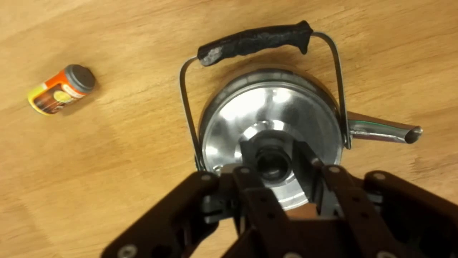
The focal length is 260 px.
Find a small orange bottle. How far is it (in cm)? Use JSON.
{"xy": [62, 90], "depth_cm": 23.1}
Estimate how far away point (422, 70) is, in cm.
22.8
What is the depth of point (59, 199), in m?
0.306
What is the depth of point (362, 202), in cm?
9.5
